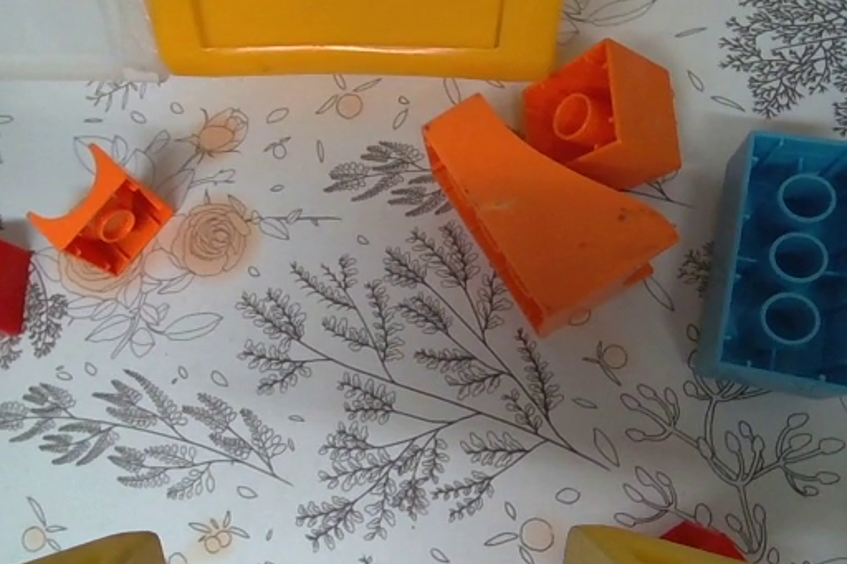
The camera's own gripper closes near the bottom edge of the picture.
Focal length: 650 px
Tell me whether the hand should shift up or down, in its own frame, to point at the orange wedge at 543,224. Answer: up
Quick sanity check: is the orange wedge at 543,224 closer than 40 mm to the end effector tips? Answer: nope
